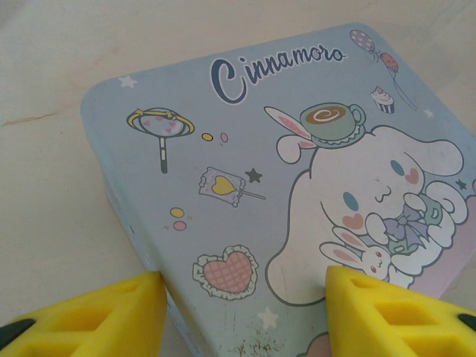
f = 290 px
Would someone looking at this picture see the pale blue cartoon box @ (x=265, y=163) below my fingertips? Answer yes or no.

No.

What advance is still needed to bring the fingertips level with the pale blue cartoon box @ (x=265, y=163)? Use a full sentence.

In the pointing direction, the distance still to close between the jaws and the pale blue cartoon box @ (x=265, y=163) is 1.3 inches.

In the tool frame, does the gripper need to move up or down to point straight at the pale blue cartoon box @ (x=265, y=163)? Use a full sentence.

In the tool frame, the vertical direction toward the pale blue cartoon box @ (x=265, y=163) is up.

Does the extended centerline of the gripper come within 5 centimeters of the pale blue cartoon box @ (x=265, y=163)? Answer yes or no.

Yes

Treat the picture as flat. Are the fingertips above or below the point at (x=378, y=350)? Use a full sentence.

The fingertips appear above the point at (x=378, y=350) in the picture.

